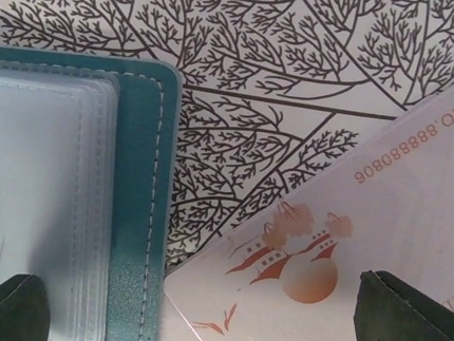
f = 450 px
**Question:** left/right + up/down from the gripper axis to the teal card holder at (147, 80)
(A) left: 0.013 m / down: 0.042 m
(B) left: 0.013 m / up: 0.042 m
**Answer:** (B)

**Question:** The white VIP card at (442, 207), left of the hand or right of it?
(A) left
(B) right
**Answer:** (B)

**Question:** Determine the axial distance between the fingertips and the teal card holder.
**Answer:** 0.019 m

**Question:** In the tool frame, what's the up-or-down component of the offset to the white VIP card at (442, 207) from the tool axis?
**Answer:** Up: 0.015 m

